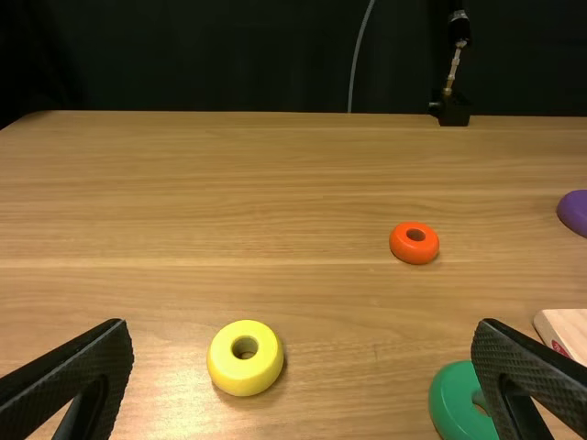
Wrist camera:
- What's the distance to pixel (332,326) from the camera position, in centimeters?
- 26.5 cm.
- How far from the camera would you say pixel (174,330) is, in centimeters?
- 25.9 cm.
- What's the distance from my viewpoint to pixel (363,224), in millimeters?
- 362 mm.
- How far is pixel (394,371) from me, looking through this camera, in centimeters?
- 23.7 cm.
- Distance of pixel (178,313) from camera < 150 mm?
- No.
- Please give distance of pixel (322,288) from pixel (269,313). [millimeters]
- 49 mm.
